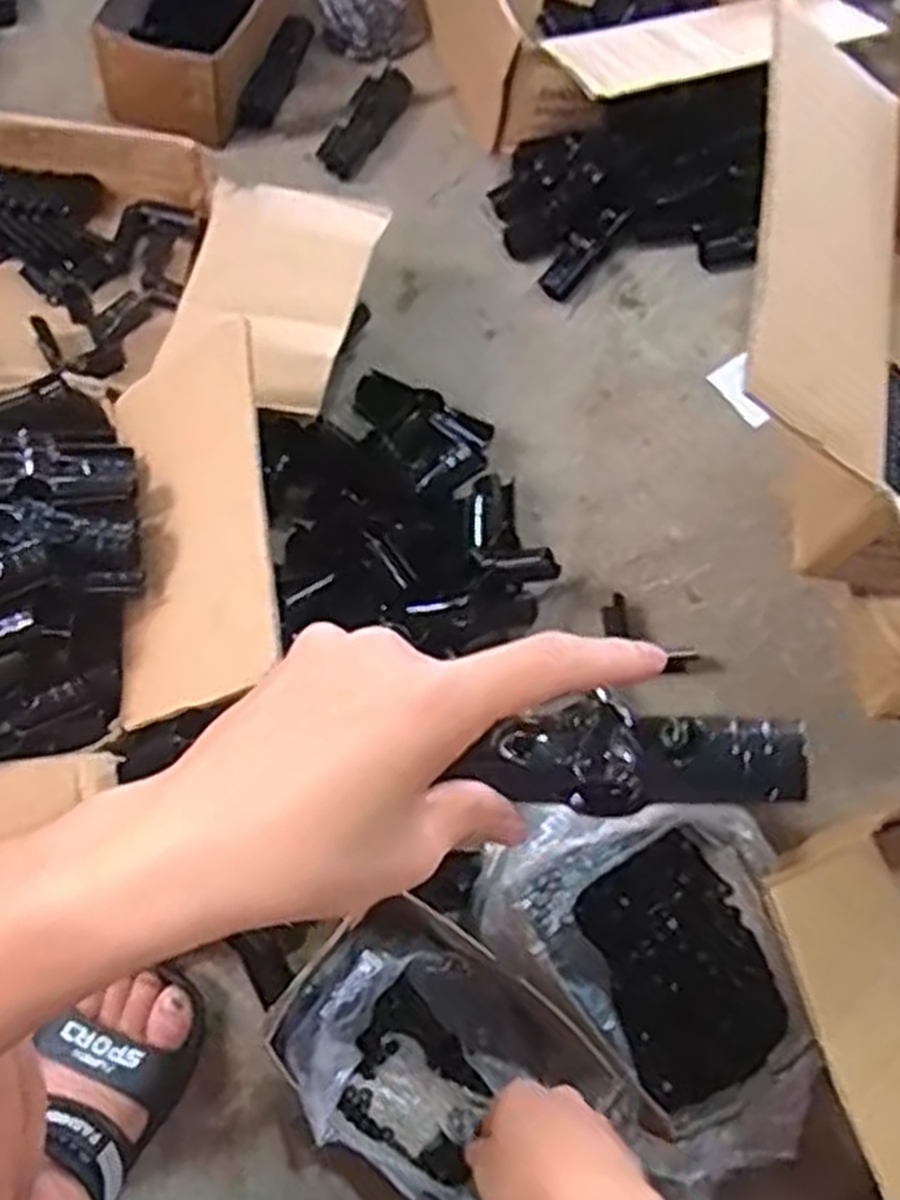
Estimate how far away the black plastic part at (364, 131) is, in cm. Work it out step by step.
Opposite edges: (402, 71), (325, 171)
Actual span ≈ 13.1 cm
Span in pixels = sqrt((402 - 325)^2 + (171 - 71)^2) = 126 px
Focal length ≈ 990 px
Distance from the camera = focal length * actual span / span in pixels = 990 * 13.1 / 126 = 102.9 cm
